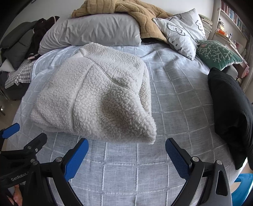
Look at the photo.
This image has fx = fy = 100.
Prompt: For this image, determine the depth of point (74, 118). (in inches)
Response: About 5.3 in.

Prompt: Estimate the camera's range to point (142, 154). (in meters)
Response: About 0.194 m.

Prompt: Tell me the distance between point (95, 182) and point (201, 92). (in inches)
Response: About 16.2 in.

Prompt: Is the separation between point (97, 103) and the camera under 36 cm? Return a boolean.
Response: True

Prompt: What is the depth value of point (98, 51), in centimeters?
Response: About 25.3 cm.

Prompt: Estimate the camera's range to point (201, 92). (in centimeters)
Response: About 26.9 cm.

